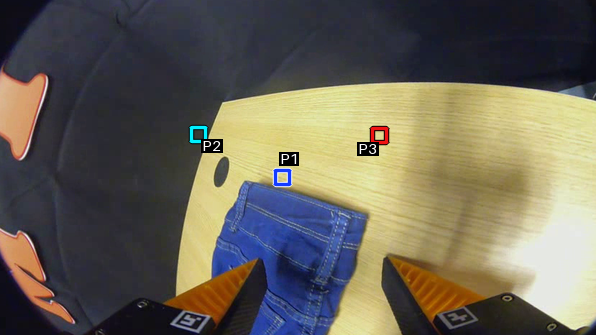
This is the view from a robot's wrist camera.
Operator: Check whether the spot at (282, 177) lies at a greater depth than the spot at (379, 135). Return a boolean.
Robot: True
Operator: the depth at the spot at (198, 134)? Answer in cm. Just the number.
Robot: 50.3
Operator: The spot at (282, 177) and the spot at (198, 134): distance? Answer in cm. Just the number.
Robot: 35.4
